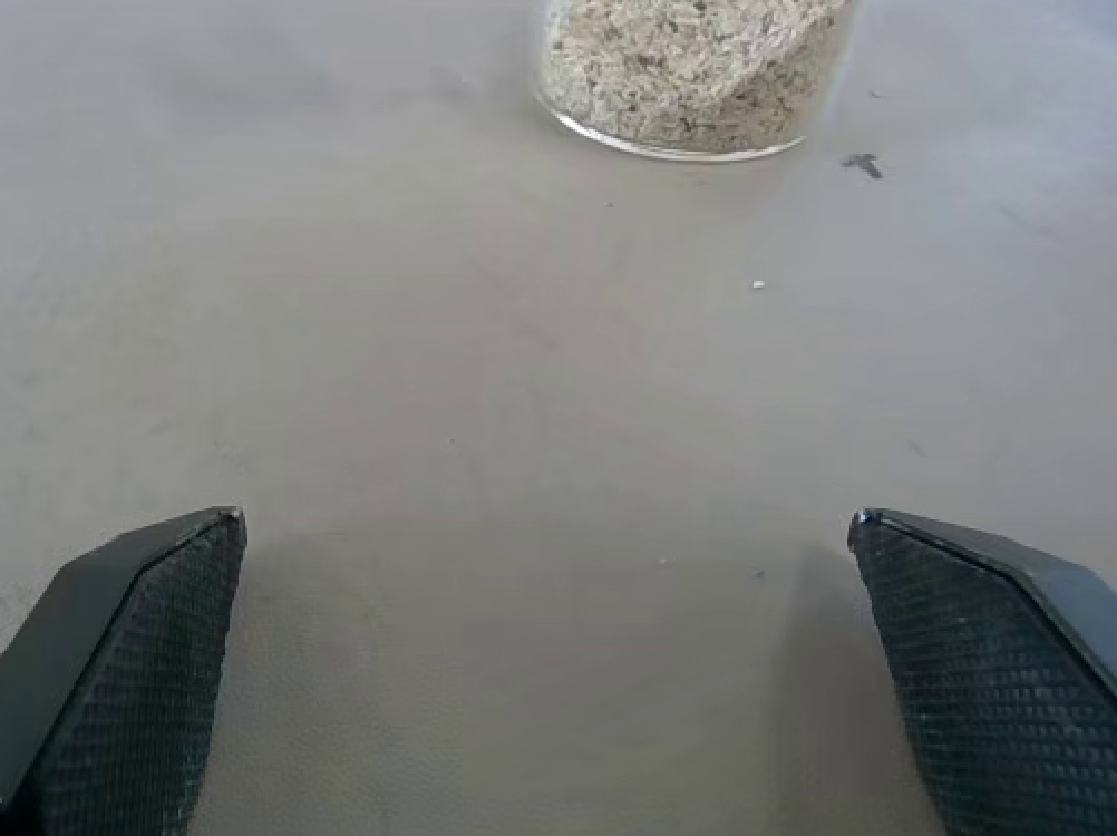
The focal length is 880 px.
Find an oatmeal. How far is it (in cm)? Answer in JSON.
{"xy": [698, 41], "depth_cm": 17.4}
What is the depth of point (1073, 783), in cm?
6.5
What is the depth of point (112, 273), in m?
0.146
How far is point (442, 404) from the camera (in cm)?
12.8
